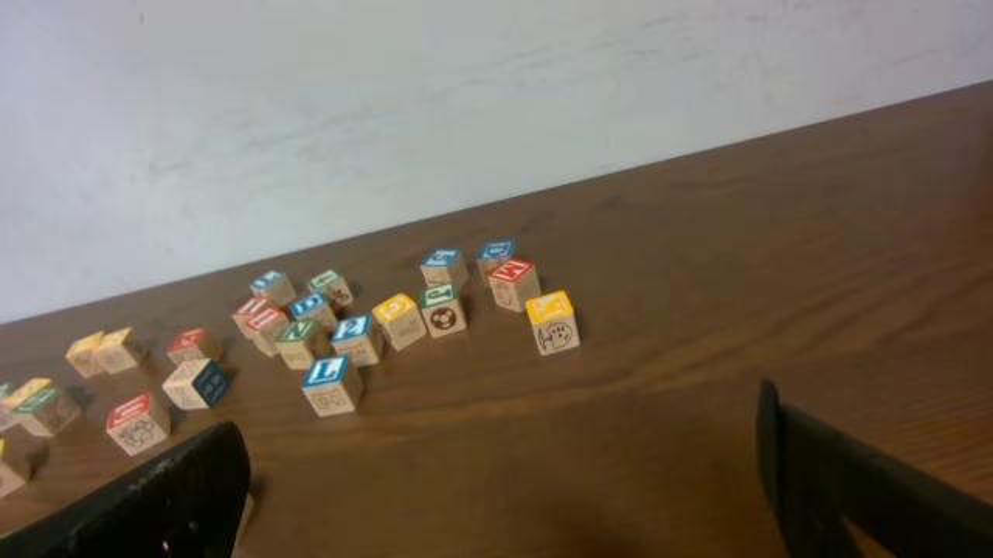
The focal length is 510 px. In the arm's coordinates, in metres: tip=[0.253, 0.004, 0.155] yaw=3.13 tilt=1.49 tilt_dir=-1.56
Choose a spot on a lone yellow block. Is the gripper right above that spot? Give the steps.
Lone yellow block: pixel (553, 323)
Where the gripper would land: below the picture
Error right in the picture ~ 0.007 m
Error up in the picture ~ 0.227 m
Picture right, in the arm's axes = (cos(yaw), sin(yaw)) = (cos(3.13), sin(3.13)) = (-1.000, 0.012)
Picture up, in the arm's axes = (-sin(yaw), cos(yaw)) = (-0.012, -1.000)
Move = error right * picture right + error up * picture up = 0.007 * (-1.000, 0.012) + 0.227 * (-0.012, -1.000) = (-0.010, -0.227) m
Target = tip + move = (0.253, 0.004) + (-0.010, -0.227) = (0.243, -0.223) m
Length of the move = sqrt((-0.010)**2 + (-0.227)**2) = 0.227 m
Lined up (within 0.02 m)? 0.227 >= 0.02, so no
